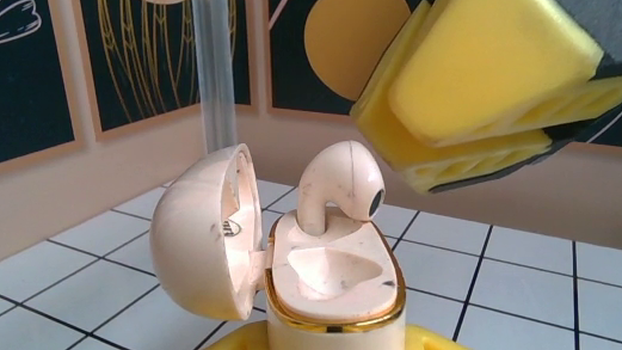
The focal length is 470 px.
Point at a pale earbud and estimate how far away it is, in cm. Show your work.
Position in the image: (344, 177)
Edge pixels: (299, 198), (380, 173)
Size in pixels = √((380 - 299)² + (198 - 173)²) = 85 px
Actual size ≈ 1.6 cm
Distance = focal length × actual size / size in pixels = 470 × 1.6 / 85 = 8.8 cm
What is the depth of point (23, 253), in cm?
55.7
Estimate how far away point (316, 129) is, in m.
0.783
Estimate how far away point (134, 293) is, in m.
0.487
